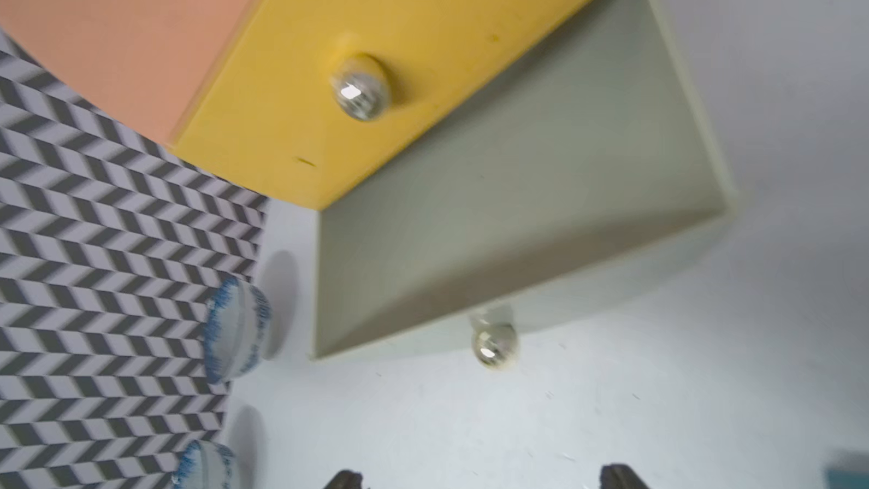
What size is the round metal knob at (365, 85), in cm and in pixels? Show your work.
Actual size ≈ 2.1 cm
Opposite edges: (342, 109), (382, 68)
Apparent size = √((382 - 342)² + (109 - 68)²) = 57 px
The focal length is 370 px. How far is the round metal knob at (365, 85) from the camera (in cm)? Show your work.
Distance from the camera = focal length · actual size / apparent size = 370 · 2.1 / 57 = 13.6 cm
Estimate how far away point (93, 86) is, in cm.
14.1
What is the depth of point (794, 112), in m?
0.162
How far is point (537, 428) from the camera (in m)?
0.210
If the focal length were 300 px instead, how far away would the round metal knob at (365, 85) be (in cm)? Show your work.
Distance from the camera = focal length · actual size / apparent size = 300 · 2.1 / 57 = 11.1 cm
